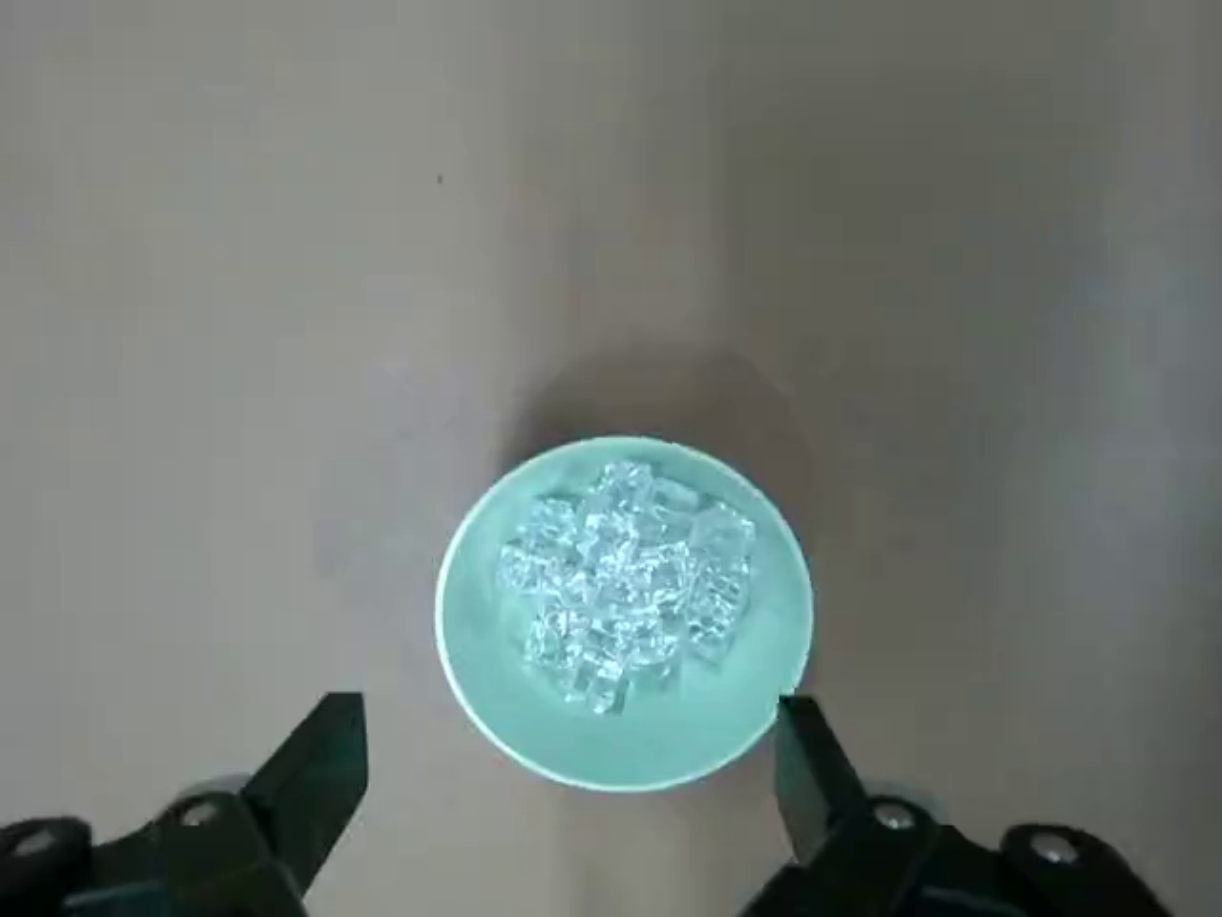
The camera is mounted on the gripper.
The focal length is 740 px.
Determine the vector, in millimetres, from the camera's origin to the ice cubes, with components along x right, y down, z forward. 4, 42, 292
